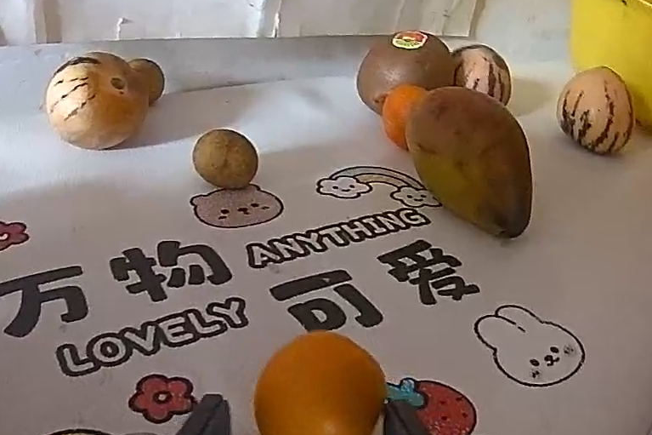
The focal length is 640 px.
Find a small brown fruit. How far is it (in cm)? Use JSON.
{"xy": [224, 159], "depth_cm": 26.9}
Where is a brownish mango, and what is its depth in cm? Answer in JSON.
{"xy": [473, 170], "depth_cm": 25.7}
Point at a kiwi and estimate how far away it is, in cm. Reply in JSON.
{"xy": [403, 70], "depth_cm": 34.1}
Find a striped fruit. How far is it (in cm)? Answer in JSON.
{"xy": [594, 111], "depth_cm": 35.1}
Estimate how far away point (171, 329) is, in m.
0.204
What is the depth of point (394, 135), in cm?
32.9
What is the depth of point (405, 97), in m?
0.323
